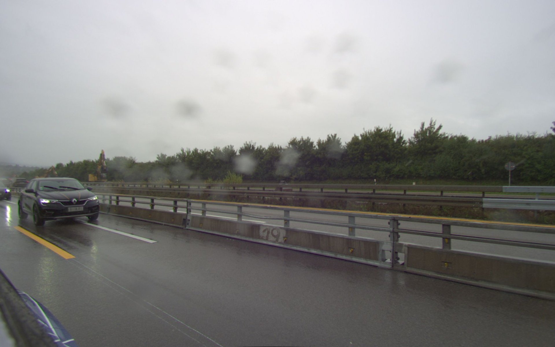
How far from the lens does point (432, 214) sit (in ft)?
36.1

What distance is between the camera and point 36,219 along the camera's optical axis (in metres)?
9.73

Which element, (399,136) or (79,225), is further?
(399,136)

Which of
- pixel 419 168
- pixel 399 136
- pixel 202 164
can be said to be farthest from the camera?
pixel 202 164

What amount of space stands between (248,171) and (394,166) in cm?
2656

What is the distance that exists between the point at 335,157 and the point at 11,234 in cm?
3886

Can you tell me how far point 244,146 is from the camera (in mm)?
55608

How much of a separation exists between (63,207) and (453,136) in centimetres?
3856

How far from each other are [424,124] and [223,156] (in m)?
36.7

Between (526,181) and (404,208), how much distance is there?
82.2ft

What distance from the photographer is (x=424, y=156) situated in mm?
35360

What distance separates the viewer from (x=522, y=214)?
9587 millimetres

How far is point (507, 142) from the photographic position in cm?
3156

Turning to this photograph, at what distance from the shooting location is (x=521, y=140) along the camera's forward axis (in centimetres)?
3029

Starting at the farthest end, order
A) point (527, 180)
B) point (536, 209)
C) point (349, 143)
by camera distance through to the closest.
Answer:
point (349, 143)
point (527, 180)
point (536, 209)

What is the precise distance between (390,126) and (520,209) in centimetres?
3208

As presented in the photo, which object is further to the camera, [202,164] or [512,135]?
[202,164]

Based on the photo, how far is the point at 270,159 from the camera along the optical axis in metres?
50.5

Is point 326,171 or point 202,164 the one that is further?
point 202,164

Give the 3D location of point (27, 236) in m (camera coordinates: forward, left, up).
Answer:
(7.96, 6.78, -1.72)

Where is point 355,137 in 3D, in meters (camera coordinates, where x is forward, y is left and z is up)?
(42.41, -12.11, 5.04)

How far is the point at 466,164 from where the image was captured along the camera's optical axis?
30.5 meters

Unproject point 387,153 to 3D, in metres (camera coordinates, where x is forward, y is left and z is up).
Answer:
(37.39, -14.87, 2.44)
